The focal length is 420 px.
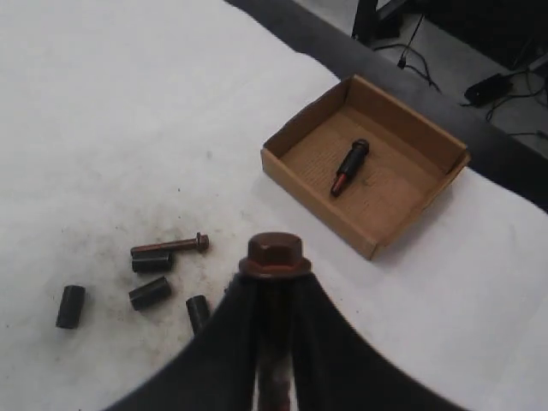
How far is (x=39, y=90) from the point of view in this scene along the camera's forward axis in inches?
20.52

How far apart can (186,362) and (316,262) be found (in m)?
0.347

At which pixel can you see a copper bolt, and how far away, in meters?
[274, 257], 0.111 meters

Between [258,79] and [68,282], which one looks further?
[258,79]

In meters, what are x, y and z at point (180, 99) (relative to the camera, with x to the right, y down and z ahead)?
(-0.116, -0.106, 0.518)

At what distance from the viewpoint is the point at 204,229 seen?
16.89 inches

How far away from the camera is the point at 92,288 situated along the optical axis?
1.296 ft

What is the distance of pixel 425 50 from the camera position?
164.4cm

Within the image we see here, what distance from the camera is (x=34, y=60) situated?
21.55 inches

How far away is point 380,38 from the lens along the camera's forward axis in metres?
1.669

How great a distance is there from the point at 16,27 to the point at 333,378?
0.673 metres

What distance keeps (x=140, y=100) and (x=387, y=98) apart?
293mm

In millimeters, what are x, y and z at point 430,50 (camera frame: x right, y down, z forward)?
(603, -524, 1642)

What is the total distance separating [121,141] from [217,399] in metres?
0.461

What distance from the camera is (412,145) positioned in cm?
48.2

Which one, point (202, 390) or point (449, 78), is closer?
point (202, 390)

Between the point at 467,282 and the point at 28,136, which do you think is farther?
the point at 28,136

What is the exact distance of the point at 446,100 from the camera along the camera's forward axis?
0.528 m
